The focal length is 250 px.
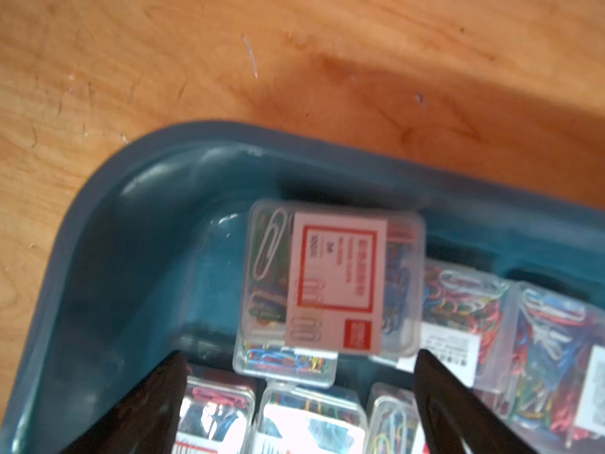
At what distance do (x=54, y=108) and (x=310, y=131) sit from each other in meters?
0.15

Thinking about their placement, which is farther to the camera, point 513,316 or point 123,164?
point 513,316

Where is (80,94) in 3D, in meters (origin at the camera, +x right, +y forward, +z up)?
(-0.132, 0.147, 0.074)

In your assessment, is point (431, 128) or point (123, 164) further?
point (431, 128)

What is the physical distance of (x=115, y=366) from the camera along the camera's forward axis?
10.7 cm

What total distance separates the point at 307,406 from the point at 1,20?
269mm

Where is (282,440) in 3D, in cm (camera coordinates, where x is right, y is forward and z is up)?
(-1.0, 12.2, -9.4)

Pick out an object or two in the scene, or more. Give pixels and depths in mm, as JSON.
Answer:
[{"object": "storage box", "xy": [120, 244], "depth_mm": 89}]

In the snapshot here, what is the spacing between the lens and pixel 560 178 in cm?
14.9

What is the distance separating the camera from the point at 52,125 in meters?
0.15

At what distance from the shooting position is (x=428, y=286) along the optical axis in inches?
4.89

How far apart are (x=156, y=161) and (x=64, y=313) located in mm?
52

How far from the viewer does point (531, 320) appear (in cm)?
12.7

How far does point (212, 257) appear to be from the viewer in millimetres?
141

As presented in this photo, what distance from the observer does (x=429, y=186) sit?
0.08 meters

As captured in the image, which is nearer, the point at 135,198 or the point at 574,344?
the point at 135,198

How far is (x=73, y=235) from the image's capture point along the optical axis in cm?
7.6

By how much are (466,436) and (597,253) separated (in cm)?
7.7
